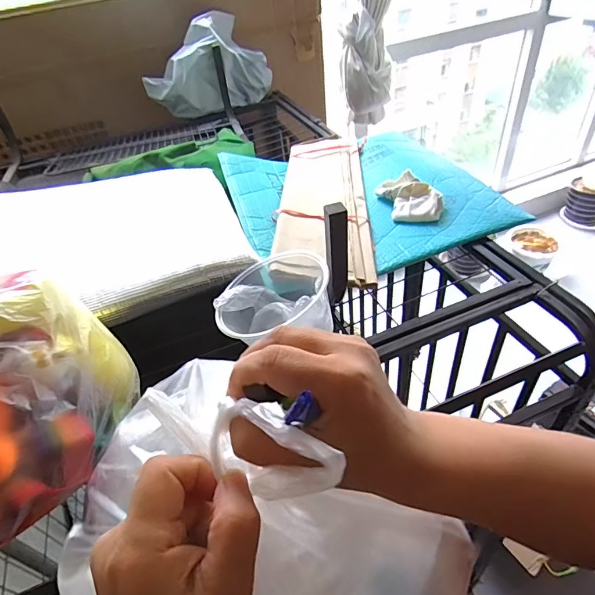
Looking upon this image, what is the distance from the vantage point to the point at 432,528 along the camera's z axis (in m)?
0.28

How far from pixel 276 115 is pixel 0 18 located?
81.0 centimetres

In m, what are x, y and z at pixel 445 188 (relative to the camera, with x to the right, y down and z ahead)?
(0.264, -0.194, 0.734)

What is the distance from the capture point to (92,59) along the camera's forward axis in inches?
47.52

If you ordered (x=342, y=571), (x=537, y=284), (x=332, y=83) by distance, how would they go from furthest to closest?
(x=332, y=83) → (x=537, y=284) → (x=342, y=571)

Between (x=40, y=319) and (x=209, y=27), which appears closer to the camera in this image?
(x=40, y=319)

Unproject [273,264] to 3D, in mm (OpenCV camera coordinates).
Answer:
(-33, -46, 571)

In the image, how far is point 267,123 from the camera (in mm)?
1509

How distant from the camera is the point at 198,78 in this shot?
1166 mm

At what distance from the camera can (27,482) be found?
0.36 metres

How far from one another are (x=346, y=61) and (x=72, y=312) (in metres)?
1.39

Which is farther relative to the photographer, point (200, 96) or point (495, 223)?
point (200, 96)

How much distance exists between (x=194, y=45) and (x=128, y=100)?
28.9 cm

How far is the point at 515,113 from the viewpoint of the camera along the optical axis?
2.38 metres

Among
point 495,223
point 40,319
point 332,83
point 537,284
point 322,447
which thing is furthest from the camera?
point 332,83

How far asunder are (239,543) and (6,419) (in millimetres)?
292

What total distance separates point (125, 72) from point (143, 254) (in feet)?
2.93

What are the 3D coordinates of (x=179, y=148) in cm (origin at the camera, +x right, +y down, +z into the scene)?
(-26.1, -32.8, 90.9)

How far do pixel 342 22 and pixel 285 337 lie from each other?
5.108 feet

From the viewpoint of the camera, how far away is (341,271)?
1.562ft

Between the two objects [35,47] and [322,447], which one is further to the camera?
[35,47]

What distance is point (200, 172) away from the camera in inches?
31.79

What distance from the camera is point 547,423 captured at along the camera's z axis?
1.937ft
